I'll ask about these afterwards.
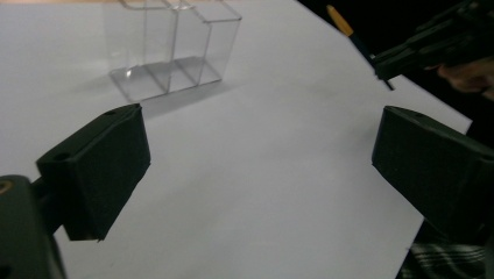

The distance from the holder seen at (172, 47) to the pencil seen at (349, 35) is 18.1 centimeters.
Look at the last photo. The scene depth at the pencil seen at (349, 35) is 26.1 centimeters.
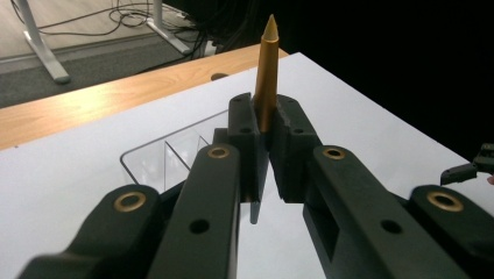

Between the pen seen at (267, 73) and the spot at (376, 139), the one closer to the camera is the pen seen at (267, 73).
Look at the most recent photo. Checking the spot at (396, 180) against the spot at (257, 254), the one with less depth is the spot at (257, 254).
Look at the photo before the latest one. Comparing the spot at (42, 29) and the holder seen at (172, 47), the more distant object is the spot at (42, 29).
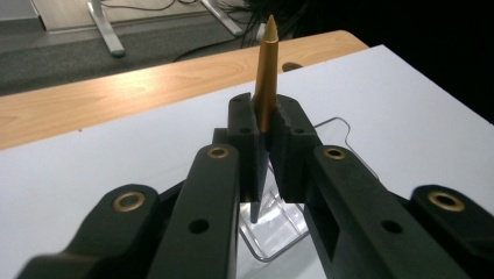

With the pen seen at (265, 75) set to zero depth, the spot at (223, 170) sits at -2.6 centimeters.
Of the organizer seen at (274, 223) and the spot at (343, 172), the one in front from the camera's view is the spot at (343, 172).
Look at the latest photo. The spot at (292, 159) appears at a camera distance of 8.7 centimeters.
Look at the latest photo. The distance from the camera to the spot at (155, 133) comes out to 28.6 centimeters.
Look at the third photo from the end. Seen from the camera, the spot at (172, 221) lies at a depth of 20.0 centimeters.
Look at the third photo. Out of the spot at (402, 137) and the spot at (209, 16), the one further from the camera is the spot at (209, 16).
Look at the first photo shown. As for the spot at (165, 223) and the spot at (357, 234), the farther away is the spot at (357, 234).
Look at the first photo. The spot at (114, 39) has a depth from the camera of 23.4 centimeters.
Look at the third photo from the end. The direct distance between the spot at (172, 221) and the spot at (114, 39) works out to 17.3 centimeters.
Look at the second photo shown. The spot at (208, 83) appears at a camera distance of 51.1 centimeters.
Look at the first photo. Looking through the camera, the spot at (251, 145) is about 28.1 centimeters away.
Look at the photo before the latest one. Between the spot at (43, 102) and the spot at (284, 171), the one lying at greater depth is the spot at (43, 102).
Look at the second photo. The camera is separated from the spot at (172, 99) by 41.9 centimeters.
